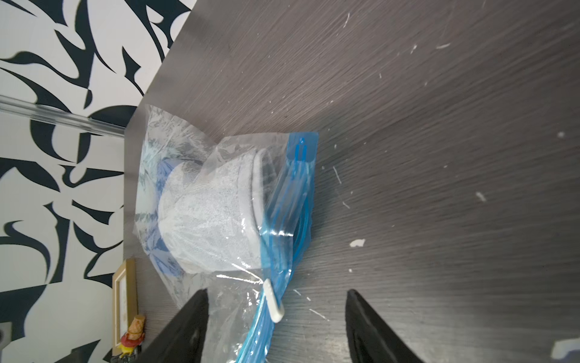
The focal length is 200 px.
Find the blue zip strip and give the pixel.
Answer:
(284, 226)

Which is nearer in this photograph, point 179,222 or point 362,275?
point 362,275

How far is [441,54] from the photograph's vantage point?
0.450ft

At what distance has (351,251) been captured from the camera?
0.17 m

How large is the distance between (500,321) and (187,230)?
247 millimetres

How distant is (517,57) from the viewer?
0.11m

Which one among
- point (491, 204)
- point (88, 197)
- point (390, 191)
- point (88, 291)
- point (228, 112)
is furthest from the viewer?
point (88, 197)

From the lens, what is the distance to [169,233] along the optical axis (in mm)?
239

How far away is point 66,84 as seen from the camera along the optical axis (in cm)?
57.6

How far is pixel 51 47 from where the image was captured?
48.4 centimetres

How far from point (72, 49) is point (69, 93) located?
16.3cm

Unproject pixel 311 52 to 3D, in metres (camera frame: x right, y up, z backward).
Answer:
(0.033, 0.127, -0.211)

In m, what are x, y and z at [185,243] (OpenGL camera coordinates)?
(-0.104, -0.062, -0.225)

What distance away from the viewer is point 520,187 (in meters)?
0.11

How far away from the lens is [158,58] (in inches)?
22.05

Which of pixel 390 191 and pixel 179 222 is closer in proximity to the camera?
pixel 390 191

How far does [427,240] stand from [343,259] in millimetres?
63

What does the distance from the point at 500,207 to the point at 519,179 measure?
1.6cm
